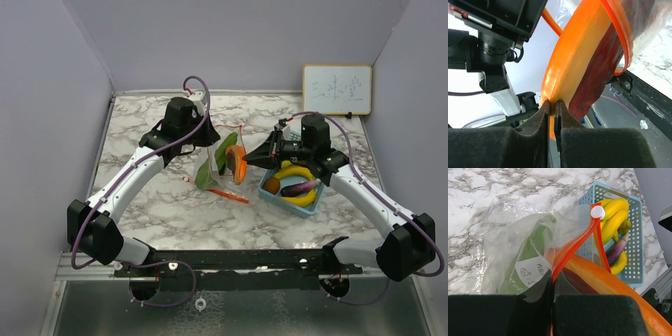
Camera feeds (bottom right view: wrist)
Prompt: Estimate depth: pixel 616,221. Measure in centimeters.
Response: That's 37.6 cm.

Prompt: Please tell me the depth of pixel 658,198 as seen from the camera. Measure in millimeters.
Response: Estimated at 603 mm.

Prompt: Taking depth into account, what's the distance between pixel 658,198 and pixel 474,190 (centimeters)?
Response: Approximately 70.3 cm.

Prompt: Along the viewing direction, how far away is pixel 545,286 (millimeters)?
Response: Estimated at 93 mm.

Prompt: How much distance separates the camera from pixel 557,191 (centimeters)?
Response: Maybe 42.2 cm.

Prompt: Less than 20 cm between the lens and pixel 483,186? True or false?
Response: False.

